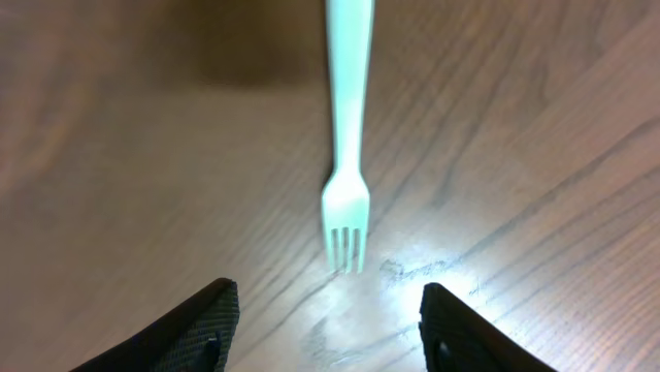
In gripper coordinates, how is the white plastic utensil handle @ 356,47 offset from the fingertips? (in cm) Format: JSON Count right and up and forward as positive.
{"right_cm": 1.4, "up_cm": 6.4, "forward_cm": 11.4}
Is the closest approach of the TCP's axis to the fork @ 344,199 within 3 cm? Format: JSON
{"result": true}
Question for the scene: gripper goes 16 cm ahead in its facing direction — is the fork @ 344,199 still beyond it? Format: JSON
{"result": false}
